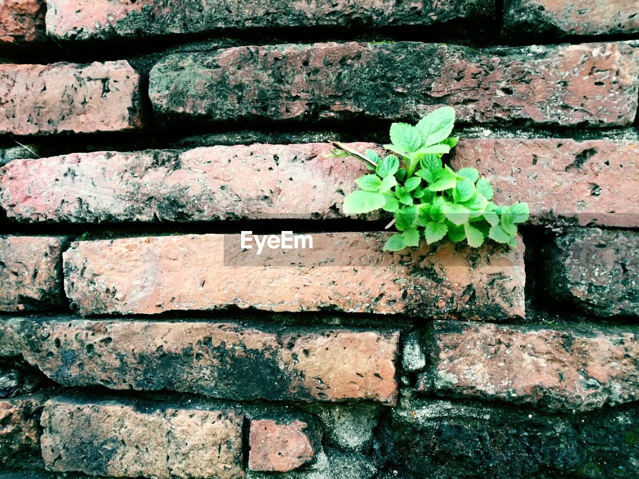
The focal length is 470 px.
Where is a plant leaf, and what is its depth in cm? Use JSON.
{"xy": [363, 202], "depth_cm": 25.4}
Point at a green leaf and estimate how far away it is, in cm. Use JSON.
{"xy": [436, 125], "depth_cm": 26.8}
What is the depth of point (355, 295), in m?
0.293
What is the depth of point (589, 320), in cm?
29.2
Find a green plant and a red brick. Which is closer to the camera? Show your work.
Green plant: pixel (429, 189), depth: about 26.6 cm
Red brick: pixel (294, 283), depth: about 29.7 cm
Depths: 26.6 < 29.7
Closer: green plant
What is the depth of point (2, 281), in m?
0.322
